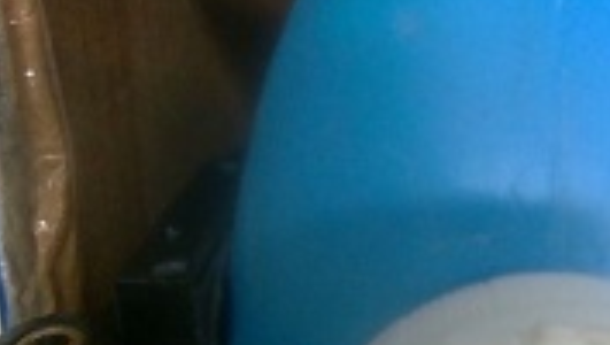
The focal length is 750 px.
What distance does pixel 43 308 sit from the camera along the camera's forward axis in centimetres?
7.1

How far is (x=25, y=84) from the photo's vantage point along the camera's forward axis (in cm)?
7.3

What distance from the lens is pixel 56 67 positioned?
77mm

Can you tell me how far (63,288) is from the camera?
0.234 feet

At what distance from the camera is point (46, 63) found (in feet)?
0.247

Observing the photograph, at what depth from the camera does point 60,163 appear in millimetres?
77

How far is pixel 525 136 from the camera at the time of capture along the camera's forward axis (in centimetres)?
5.7

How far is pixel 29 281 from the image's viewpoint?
0.224 feet
